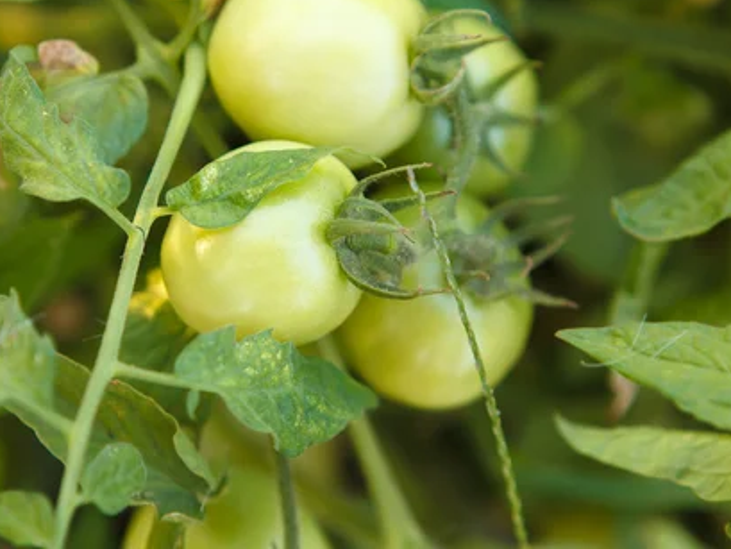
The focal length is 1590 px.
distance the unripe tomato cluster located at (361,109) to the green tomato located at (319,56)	1.9 centimetres.
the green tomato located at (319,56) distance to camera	43.5 centimetres.
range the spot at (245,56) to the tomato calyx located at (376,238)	6.5 centimetres.
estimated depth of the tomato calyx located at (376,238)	41.8 centimetres.
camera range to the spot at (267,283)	41.1 centimetres.
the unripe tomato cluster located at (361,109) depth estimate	43.9 centimetres.
